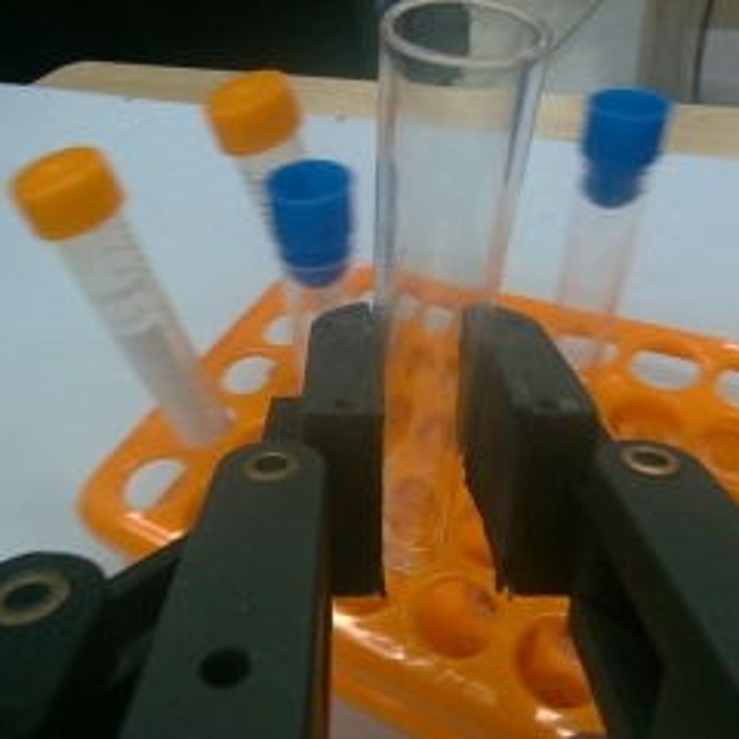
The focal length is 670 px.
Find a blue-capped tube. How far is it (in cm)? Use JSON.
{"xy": [629, 112], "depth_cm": 12.7}
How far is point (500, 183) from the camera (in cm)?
6.8
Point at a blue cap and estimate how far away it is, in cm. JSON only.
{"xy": [312, 189], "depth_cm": 11.9}
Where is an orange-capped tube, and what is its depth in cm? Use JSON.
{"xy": [66, 192], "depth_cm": 13.4}
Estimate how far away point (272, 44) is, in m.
1.44
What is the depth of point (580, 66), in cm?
203.7
